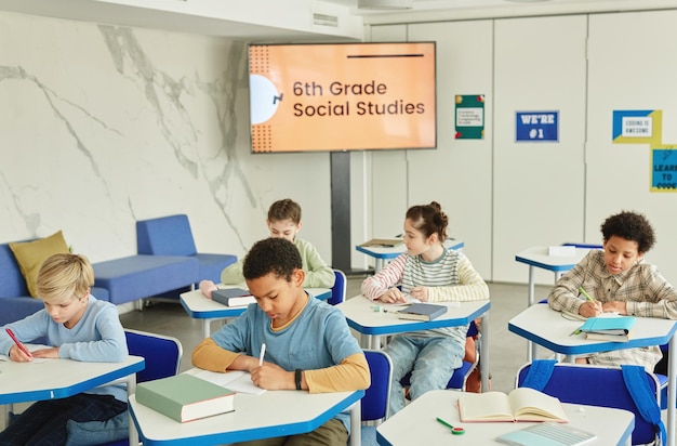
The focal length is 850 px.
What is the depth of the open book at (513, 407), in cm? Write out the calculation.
Edges: (457, 404), (561, 404)
Real size ≈ 31.0 cm
Size in pixels = 561 - 457 = 104 px
Depth = focal length * real size / size in pixels = 850 * 31.0 / 104 = 253.4 cm
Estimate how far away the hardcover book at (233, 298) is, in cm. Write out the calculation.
Edges: (211, 299), (253, 296)
Real size ≈ 21.7 cm
Size in pixels = sqrt((253 - 211)^2 + (299 - 296)^2) = 42 px
Depth = focal length * real size / size in pixels = 850 * 21.7 / 42 = 439.2 cm
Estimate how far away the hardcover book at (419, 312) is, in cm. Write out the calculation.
Edges: (399, 310), (445, 313)
Real size ≈ 21.9 cm
Size in pixels = sqrt((445 - 399)^2 + (313 - 310)^2) = 46 px
Depth = focal length * real size / size in pixels = 850 * 21.9 / 46 = 404.7 cm
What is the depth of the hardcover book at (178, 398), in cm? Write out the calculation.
Edges: (135, 393), (233, 410)
Real size ≈ 30.8 cm
Size in pixels = sqrt((233 - 135)^2 + (410 - 393)^2) = 99 px
Depth = focal length * real size / size in pixels = 850 * 30.8 / 99 = 264.4 cm
